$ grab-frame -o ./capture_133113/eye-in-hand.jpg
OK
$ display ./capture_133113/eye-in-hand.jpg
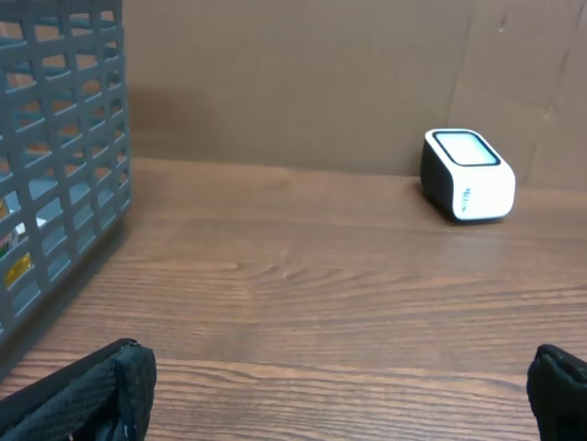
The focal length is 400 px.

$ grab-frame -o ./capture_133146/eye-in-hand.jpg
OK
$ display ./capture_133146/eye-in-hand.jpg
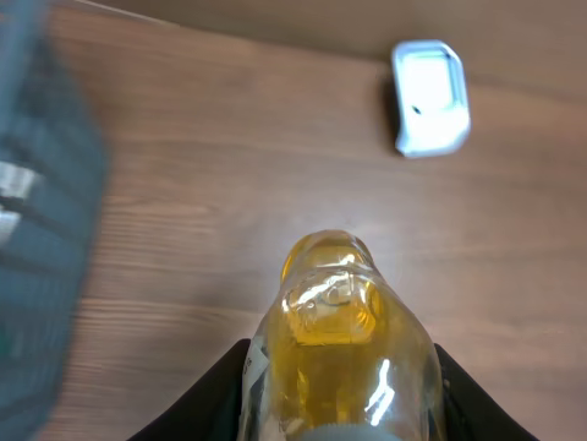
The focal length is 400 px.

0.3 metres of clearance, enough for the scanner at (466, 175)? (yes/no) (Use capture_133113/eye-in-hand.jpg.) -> Yes.
